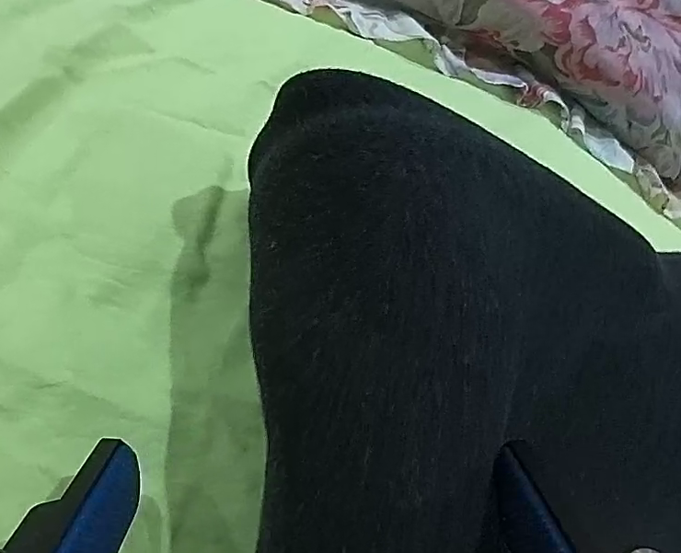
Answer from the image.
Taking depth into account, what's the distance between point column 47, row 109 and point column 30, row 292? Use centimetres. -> 8.1
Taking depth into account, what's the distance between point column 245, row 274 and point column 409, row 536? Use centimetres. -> 11.2
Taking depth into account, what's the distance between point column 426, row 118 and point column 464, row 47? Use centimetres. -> 25.6
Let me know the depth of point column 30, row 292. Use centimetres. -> 14.8
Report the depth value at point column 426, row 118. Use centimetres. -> 14.8
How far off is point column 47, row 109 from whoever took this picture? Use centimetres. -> 18.8
